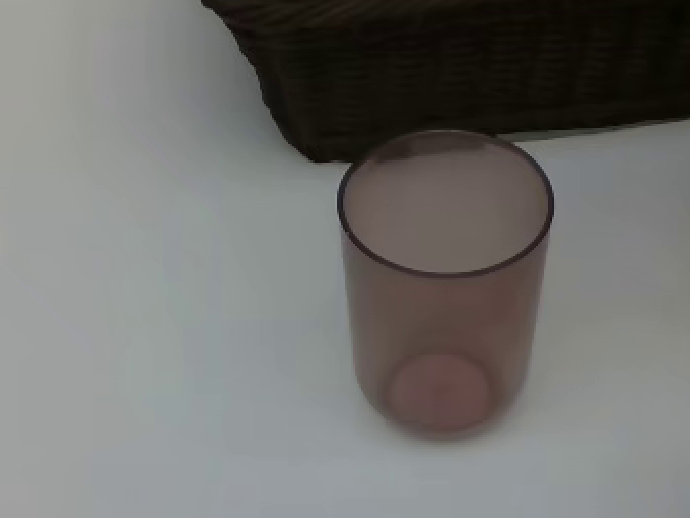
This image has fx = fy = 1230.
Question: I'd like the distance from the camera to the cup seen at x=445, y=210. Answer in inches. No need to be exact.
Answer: Around 17 in.

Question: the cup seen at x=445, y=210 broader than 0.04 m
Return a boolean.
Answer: True

